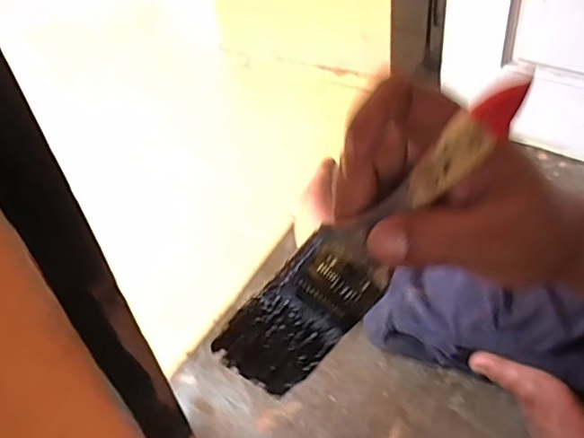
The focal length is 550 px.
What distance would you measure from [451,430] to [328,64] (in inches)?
32.98

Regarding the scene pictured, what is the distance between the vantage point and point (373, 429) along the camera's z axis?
1.955 feet

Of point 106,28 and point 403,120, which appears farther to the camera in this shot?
point 106,28

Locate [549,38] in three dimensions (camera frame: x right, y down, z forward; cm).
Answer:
(36.2, -25.4, 76.9)

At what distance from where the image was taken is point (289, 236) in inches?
31.88

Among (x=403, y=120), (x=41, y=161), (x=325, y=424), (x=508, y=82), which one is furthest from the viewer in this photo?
(x=508, y=82)

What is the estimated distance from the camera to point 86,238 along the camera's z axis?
1.148ft

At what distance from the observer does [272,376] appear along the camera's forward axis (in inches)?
9.74

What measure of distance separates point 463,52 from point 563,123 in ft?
0.624

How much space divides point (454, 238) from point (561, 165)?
2.385 feet

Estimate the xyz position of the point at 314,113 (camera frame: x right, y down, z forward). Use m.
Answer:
(0.052, -0.238, 1.231)

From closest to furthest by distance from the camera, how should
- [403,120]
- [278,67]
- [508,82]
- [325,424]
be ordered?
[403,120], [325,424], [508,82], [278,67]

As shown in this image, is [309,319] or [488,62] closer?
[309,319]

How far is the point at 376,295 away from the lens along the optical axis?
0.797 ft

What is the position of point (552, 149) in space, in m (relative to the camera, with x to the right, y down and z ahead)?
(0.412, -0.110, 0.867)

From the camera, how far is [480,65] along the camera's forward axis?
861 millimetres

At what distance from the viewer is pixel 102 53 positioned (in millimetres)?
1335

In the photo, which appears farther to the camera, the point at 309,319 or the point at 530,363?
the point at 530,363

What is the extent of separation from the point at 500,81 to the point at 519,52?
52mm

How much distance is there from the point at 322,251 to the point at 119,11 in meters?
1.257

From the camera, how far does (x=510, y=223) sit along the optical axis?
22.4 cm

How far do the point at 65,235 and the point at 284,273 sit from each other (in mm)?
165

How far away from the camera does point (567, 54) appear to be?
76.2 centimetres
